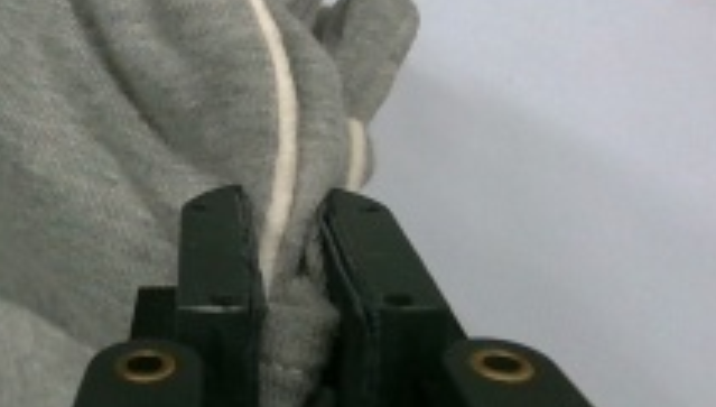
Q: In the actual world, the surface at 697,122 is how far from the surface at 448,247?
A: Best guess: 101 mm.
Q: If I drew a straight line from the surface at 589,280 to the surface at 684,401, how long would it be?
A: I'd say 38 mm.
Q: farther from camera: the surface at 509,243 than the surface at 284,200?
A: yes
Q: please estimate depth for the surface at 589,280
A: Close to 220 mm.
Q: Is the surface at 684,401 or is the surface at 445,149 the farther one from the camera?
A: That would be the surface at 445,149.
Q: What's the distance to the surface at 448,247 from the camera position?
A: Roughly 219 mm.
